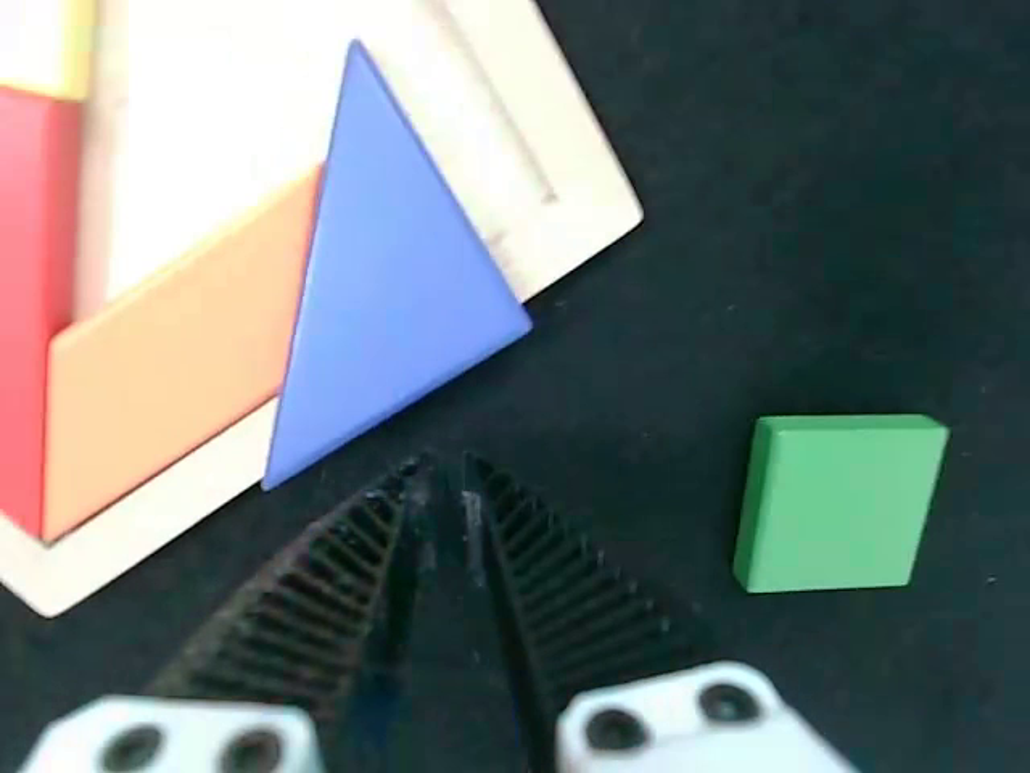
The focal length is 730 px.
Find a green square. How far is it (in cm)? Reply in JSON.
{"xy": [839, 504], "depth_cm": 14.2}
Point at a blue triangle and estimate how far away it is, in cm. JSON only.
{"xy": [387, 274], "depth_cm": 11.6}
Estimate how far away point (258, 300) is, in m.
0.118
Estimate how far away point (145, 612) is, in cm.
13.9
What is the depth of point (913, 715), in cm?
17.8
